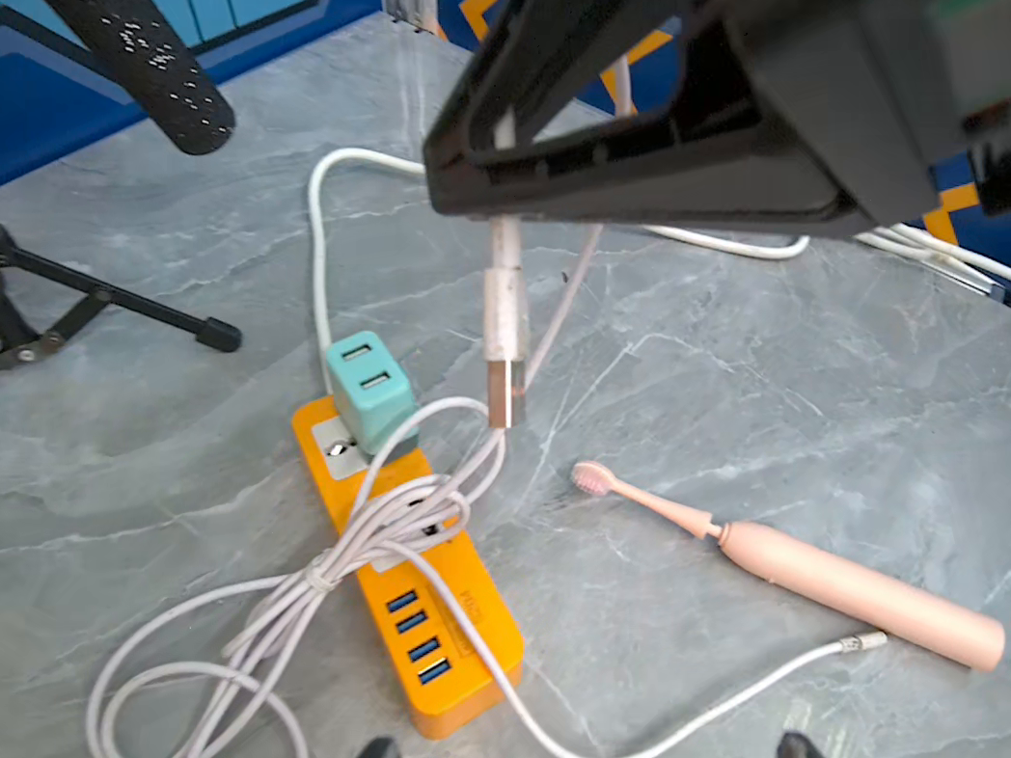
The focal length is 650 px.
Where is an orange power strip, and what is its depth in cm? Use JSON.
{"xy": [448, 684], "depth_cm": 25.6}
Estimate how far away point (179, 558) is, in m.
0.302
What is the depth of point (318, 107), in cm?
53.4
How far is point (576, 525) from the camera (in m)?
0.340
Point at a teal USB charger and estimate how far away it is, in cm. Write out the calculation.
Location: (370, 386)
Opposite edges: (338, 342), (395, 429)
Span in pixels = √((395 - 338)² + (429 - 342)²) = 104 px
Real span ≈ 4.5 cm
Depth = focal length × real span / span in pixels = 650 × 4.5 / 104 = 28.1 cm
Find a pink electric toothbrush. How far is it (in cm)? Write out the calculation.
Location: (904, 611)
Opposite edges: (572, 475), (1003, 651)
Span in pixels = √((1003 - 572)² + (651 - 475)²) = 466 px
Real span ≈ 21.9 cm
Depth = focal length × real span / span in pixels = 650 × 21.9 / 466 = 30.5 cm
